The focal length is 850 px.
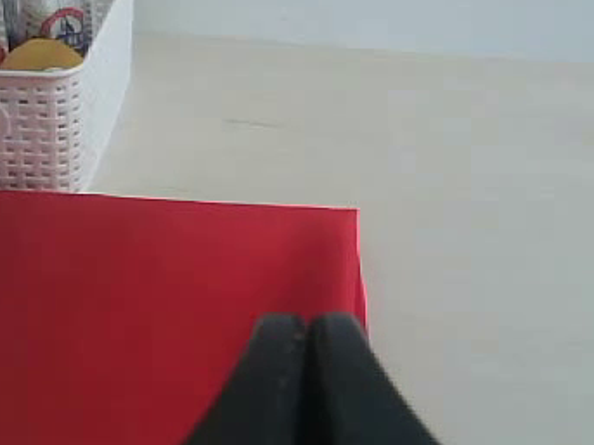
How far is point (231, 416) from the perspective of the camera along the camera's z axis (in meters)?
0.090

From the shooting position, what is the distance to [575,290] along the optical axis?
17.68 inches

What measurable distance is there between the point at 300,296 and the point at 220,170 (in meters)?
0.140

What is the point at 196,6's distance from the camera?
680 mm

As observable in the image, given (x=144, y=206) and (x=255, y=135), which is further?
(x=255, y=135)

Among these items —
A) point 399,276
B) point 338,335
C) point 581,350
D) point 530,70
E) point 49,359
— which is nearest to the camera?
point 338,335

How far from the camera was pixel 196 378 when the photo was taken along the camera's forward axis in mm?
372

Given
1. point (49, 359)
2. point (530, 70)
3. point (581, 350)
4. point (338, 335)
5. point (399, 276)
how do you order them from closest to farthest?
1. point (338, 335)
2. point (49, 359)
3. point (581, 350)
4. point (399, 276)
5. point (530, 70)

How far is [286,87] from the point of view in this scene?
626 millimetres

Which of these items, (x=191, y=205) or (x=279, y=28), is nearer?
(x=191, y=205)

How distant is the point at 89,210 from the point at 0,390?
122 mm

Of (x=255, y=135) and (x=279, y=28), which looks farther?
(x=279, y=28)

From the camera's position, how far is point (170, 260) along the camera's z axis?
0.429 m

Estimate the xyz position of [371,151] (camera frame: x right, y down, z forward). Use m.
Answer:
(0.049, -0.046, 0.555)

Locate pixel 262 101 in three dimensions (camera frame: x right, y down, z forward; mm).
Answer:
(-25, -87, 606)

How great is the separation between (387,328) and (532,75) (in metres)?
0.328

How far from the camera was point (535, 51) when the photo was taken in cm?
68.2

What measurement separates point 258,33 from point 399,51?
0.116m

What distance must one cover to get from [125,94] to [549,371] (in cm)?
35.0

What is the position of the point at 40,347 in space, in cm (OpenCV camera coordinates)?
(-11.2, 5.4, 38.1)

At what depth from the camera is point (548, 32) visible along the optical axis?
0.671m

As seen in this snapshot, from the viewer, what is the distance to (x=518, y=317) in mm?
430

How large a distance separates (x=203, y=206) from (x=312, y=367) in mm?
369
